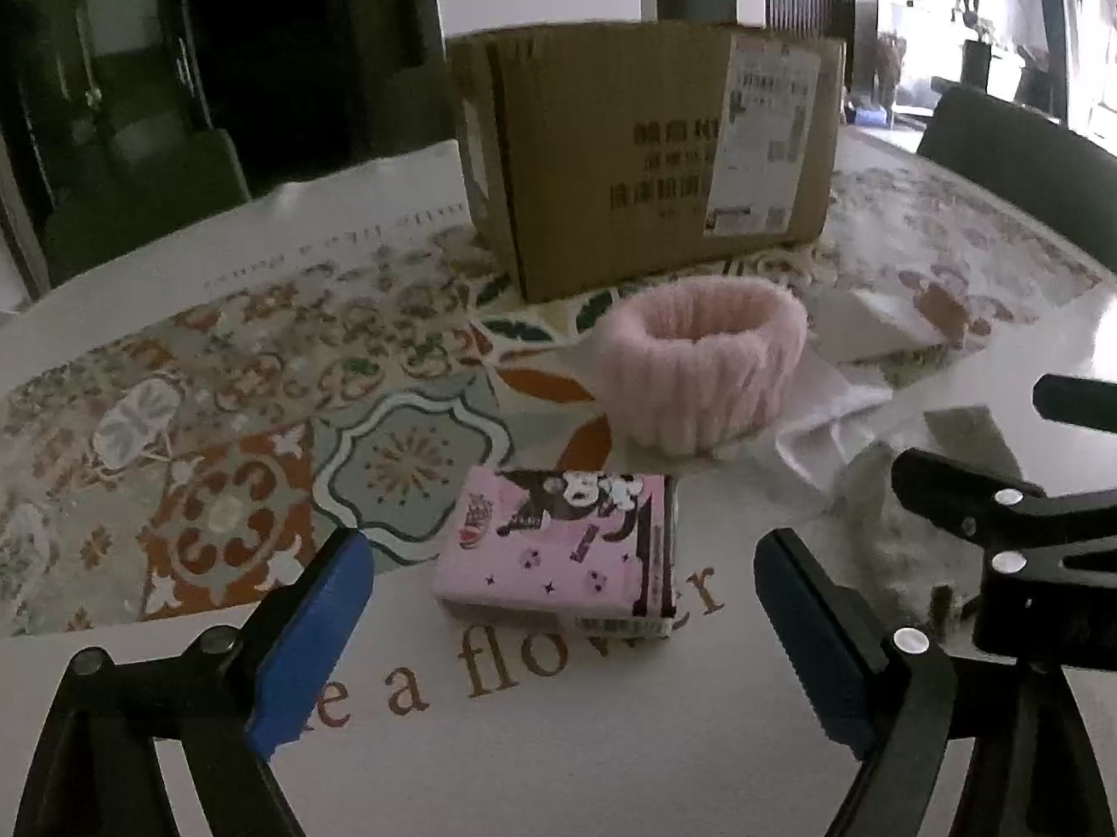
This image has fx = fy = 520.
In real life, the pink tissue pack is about 0.07 m long.
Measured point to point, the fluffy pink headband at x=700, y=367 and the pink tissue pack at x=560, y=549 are 0.08 m apart.
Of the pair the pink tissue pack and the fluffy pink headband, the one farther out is the fluffy pink headband.
